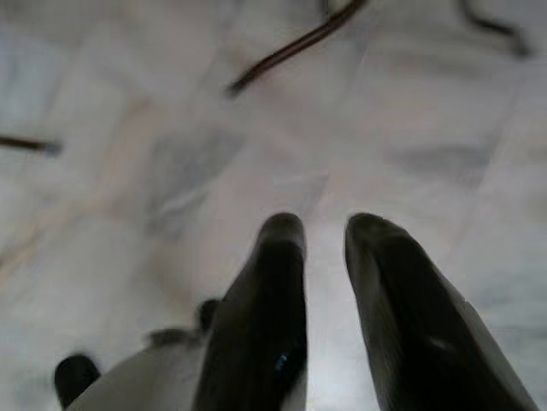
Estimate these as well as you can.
> Depth reading at point x=194, y=189?
690mm
> Give me the depth of point x=431, y=271.
72mm
> Report the depth value at point x=11, y=396.
623mm
> Looking at this photo, what's the depth of point x=445, y=283?
72mm
> Camera distance of point x=32, y=128?
773mm
> How far apart are point x=445, y=283 and point x=32, y=128 in real space, point to point?
930mm
